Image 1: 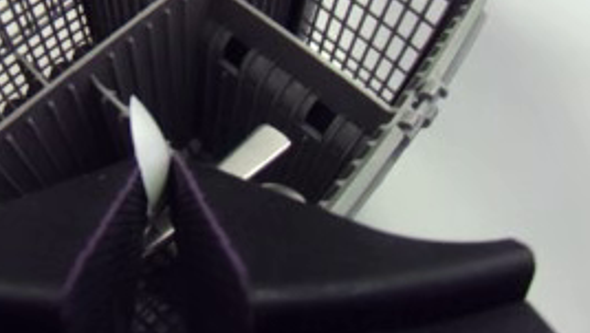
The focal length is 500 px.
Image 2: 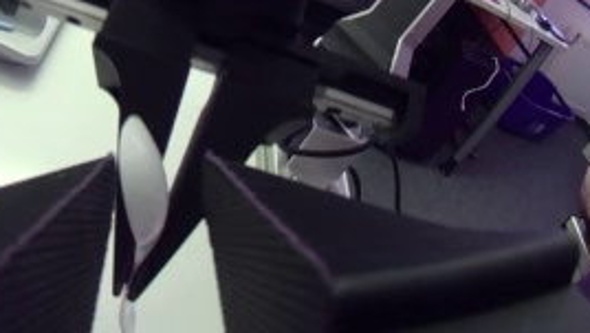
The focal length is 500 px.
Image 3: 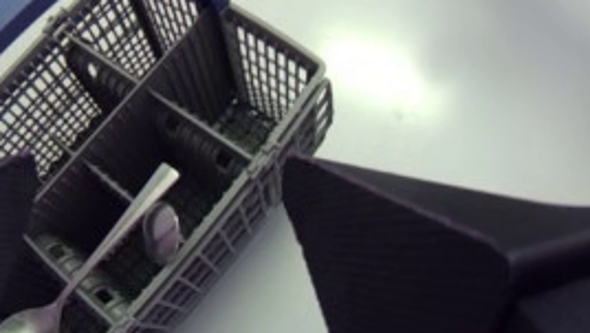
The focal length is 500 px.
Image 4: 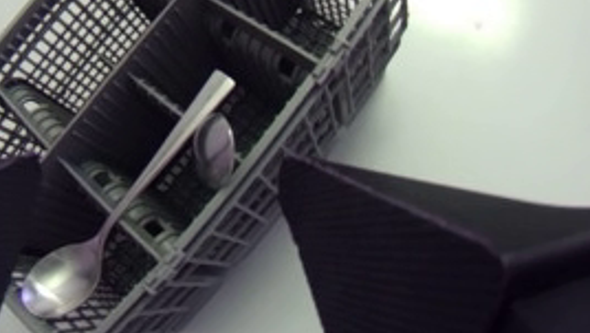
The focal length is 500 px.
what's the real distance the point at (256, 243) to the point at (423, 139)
115 mm.
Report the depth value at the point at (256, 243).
283 mm.
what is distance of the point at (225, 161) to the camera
207 mm.
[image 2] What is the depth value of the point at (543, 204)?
2414 mm.
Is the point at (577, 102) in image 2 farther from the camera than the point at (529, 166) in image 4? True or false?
True.
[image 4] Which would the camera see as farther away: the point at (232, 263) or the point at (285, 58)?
The point at (232, 263).
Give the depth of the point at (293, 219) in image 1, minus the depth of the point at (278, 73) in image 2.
-88 mm.
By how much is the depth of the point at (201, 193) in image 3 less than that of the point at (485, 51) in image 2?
1356 mm.
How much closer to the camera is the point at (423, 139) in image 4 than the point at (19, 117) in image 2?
100 mm.
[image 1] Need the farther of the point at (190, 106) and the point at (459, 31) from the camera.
The point at (190, 106).
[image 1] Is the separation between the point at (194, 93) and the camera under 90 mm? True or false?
False.
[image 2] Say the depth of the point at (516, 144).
2690 mm.
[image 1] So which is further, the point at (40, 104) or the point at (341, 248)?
The point at (40, 104).
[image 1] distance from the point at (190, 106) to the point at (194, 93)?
7 mm.
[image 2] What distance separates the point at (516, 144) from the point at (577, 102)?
1077 mm.
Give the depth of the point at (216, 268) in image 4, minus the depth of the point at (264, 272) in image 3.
-78 mm.
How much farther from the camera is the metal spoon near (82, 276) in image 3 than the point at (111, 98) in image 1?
92 mm.
